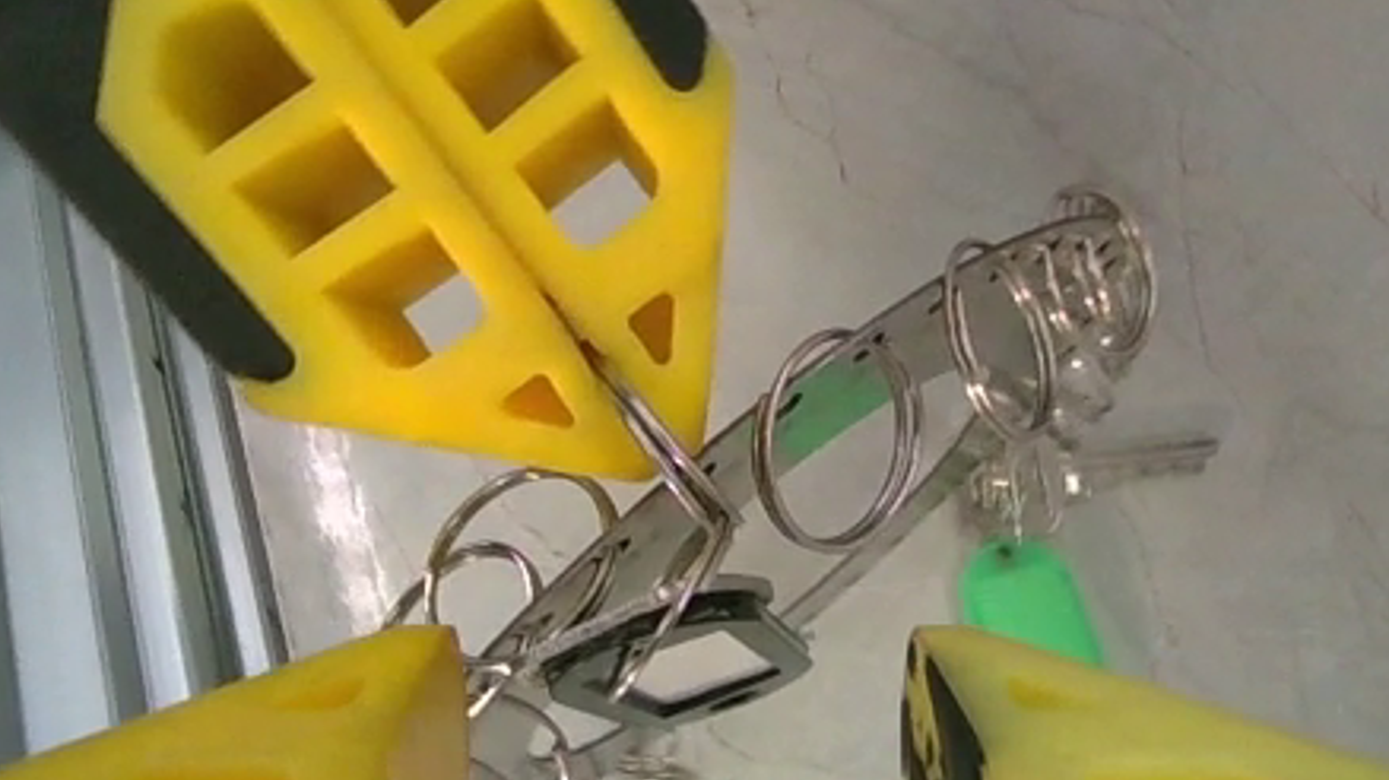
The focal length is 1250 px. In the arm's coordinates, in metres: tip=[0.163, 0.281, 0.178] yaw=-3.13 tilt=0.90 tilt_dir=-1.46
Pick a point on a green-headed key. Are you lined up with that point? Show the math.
Green-headed key: pixel (1029, 591)
Where the gripper would land if lowered straight down: (786, 757)
Error right in the picture: about 0.048 m
Error up in the picture: about 0.028 m
Picture right, in the arm's axes = (cos(yaw), sin(yaw)) = (cos(-3.13), sin(-3.13)) = (-1.000, -0.012)
Picture up, in the arm's axes = (-sin(yaw), cos(yaw)) = (0.012, -1.000)
Move = error right * picture right + error up * picture up = 0.048 * (-1.000, -0.012) + 0.028 * (0.012, -1.000) = (-0.048, -0.029) m
Goal = tip + move = (0.163, 0.281) + (-0.048, -0.029) = (0.115, 0.252) m
Length of the move = sqrt((-0.048)^2 + (-0.029)^2) = 0.056 m
Lined up (within 0.02 m)? 0.056 >= 0.02, so no
